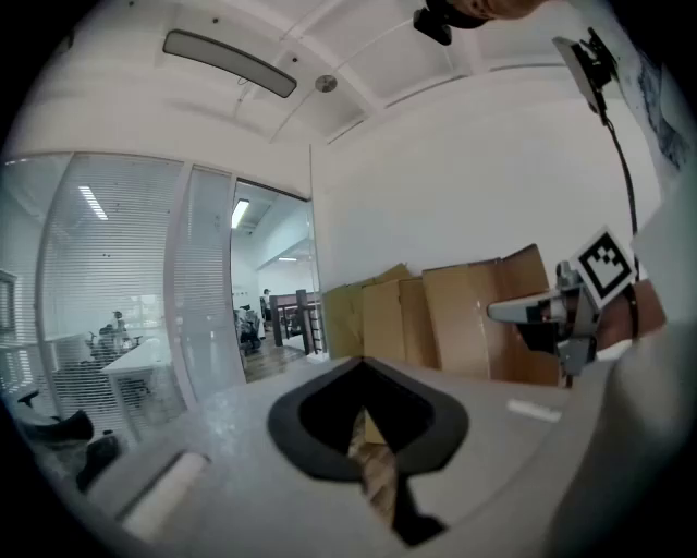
In this photo, of point [427, 174] and point [350, 243], the more distant one is point [350, 243].
Depth-wise, of point [431, 342] and point [340, 340], the nearer is point [431, 342].
Along the camera's viewing axis, point [236, 251] is 3.9 m out.
Of the two, point [367, 143] and point [448, 245], the farther is point [367, 143].
